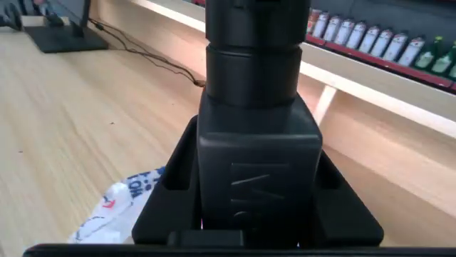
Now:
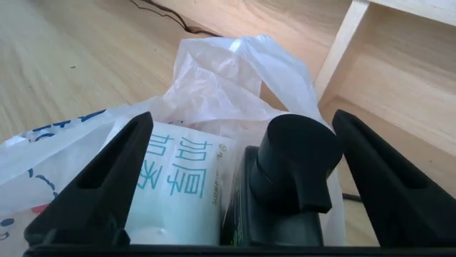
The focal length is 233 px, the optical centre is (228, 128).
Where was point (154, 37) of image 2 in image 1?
[170, 91]
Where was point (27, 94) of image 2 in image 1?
[84, 149]
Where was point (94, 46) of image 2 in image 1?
[124, 103]
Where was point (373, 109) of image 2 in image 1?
[348, 153]
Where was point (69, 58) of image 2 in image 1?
[107, 115]
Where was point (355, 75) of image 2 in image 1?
[333, 127]
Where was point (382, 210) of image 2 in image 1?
on the gripper
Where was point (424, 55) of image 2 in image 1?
[379, 117]
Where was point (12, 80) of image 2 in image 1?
[70, 137]
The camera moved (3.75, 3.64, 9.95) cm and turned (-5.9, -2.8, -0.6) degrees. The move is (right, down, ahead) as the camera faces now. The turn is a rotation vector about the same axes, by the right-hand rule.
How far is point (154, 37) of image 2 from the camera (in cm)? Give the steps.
Same point in image 1: (170, 91)
Lens distortion: small
Corrected for the turn = (170, 91) rotated by (5.9, 2.8, 0.6) degrees = (181, 66)
Shift in y = 66 - 37 = 29 px
Pixels from centre = 66 - 128 = -62 px
Depth = (focal length * move down - pixels from centre * move ahead) / shift = (233 * 3.64 - (-62) * 9.95) / 29 = (848.12 - (-616.9)) / 29 = 1465.02 / 29 = 50.5 cm
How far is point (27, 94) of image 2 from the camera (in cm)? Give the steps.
Same point in image 1: (84, 149)
Lens distortion: small
Corrected for the turn = (84, 149) rotated by (5.9, 2.8, 0.6) degrees = (100, 123)
Shift in x = 100 - 27 = 73 px
Pixels from centre = 100 - 228 = -128 px
Depth = (focal length * move right - pixels from centre * move ahead) / shift = (233 * 3.75 - (-128) * 9.95) / 73 = (873.75 - (-1273.6)) / 73 = 2147.35 / 73 = 29.4 cm
